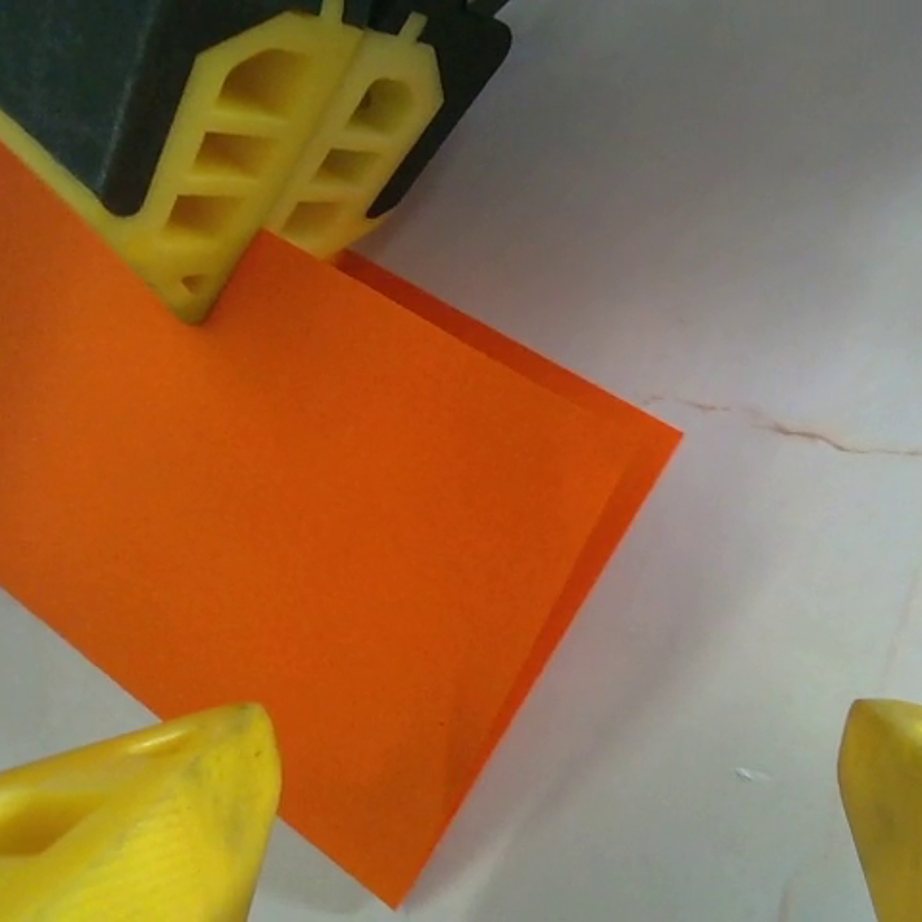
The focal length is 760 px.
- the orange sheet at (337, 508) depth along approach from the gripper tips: 40 mm
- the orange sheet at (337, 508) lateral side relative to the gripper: left
